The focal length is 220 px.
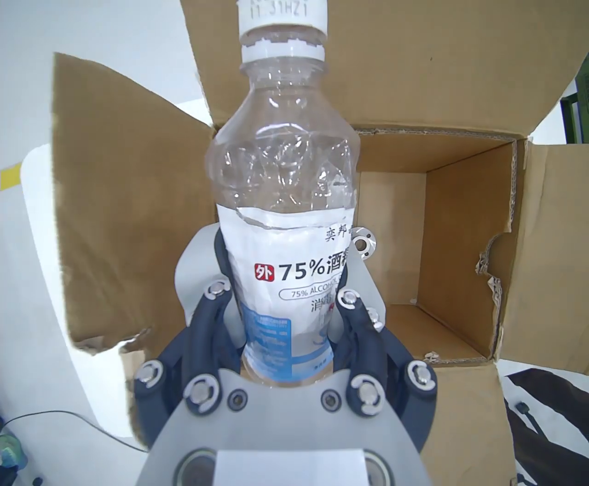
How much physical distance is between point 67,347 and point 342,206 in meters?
0.607

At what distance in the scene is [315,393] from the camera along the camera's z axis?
0.060 meters

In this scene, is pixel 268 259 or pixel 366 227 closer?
pixel 268 259

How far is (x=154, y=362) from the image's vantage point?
7.1cm

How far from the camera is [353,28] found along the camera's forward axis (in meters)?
0.121

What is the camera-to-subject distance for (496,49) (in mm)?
128

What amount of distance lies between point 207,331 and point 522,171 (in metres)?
0.279

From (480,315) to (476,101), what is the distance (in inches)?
8.45

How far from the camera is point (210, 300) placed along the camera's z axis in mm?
87

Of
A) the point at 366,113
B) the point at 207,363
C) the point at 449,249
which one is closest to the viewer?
the point at 207,363

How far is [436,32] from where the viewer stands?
12.2 centimetres

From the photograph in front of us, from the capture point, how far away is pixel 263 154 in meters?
0.073

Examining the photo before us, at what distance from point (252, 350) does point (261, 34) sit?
13.4 cm

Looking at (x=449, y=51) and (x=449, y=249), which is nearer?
(x=449, y=51)

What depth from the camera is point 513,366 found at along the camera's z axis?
0.391m

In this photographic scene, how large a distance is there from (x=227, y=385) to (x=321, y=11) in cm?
12.1

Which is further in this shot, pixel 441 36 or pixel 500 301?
pixel 500 301

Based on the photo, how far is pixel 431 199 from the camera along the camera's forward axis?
321mm

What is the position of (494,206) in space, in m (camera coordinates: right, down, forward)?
(0.210, -0.039, 0.211)

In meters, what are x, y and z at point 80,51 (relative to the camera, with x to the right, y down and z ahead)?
(-0.385, -0.360, 0.359)

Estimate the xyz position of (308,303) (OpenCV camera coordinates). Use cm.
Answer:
(0.9, 2.5, 9.4)

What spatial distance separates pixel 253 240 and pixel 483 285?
0.893ft

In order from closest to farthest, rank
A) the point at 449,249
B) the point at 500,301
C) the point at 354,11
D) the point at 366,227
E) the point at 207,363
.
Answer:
the point at 207,363
the point at 354,11
the point at 500,301
the point at 449,249
the point at 366,227
